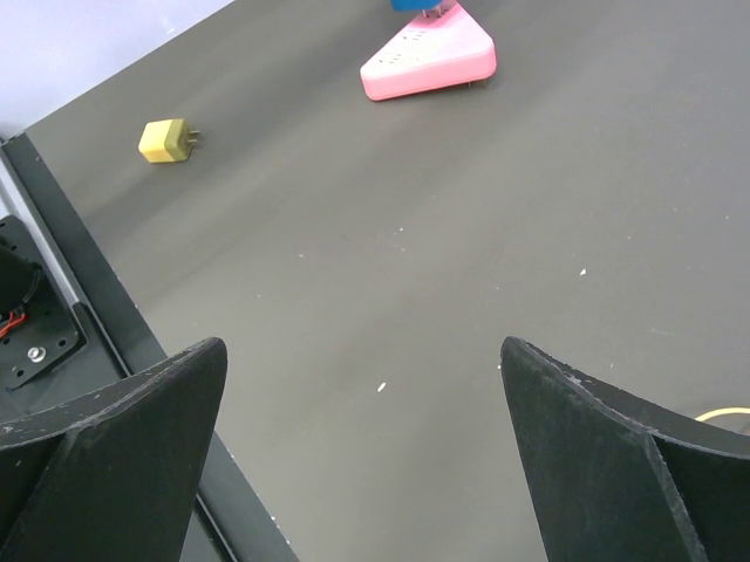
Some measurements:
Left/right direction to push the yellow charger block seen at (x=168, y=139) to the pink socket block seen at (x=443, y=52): right.
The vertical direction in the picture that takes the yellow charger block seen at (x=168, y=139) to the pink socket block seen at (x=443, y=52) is up.
